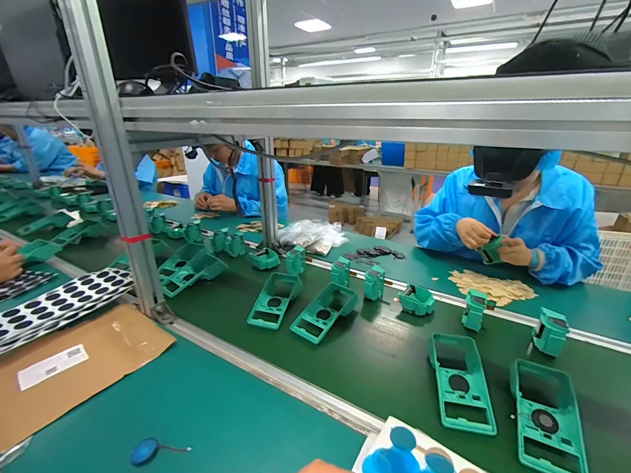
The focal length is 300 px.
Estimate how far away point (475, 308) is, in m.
0.670
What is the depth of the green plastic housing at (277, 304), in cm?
77.0
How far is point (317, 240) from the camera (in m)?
1.060
